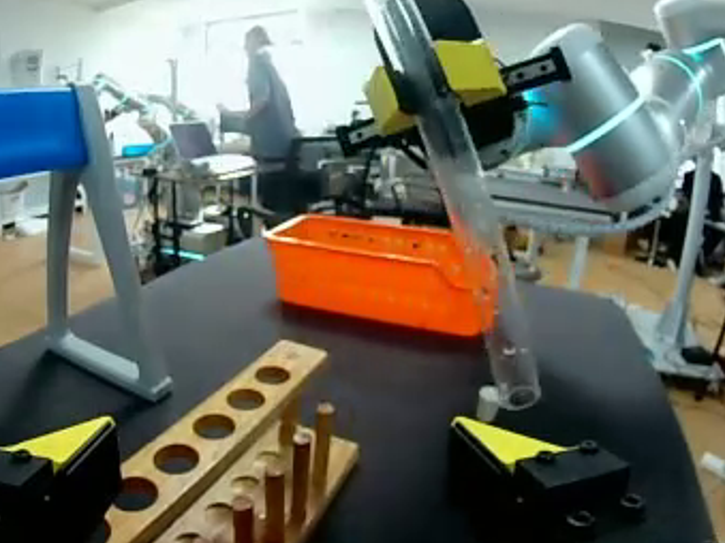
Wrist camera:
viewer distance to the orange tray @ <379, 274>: 0.53 m
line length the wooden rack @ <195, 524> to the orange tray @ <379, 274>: 0.36 m
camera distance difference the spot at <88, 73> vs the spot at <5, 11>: 1.21 m
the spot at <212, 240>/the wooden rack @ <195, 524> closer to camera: the wooden rack @ <195, 524>
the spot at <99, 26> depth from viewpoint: 4.16 m
